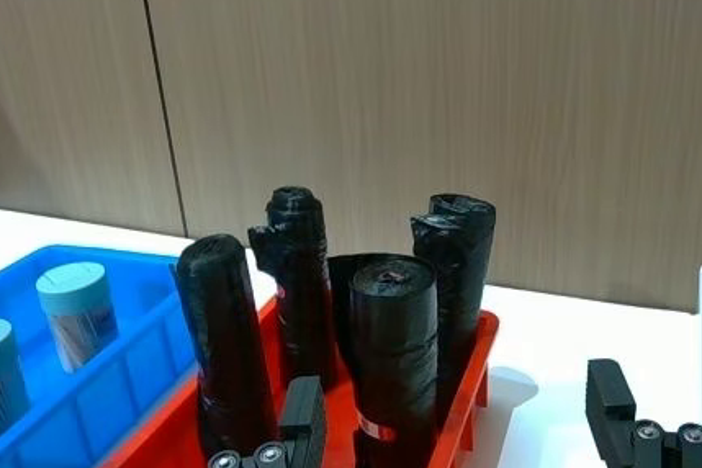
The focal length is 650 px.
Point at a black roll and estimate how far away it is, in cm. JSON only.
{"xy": [234, 398], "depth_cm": 38.4}
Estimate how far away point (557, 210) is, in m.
0.608
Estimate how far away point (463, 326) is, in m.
0.439
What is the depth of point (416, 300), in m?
0.328
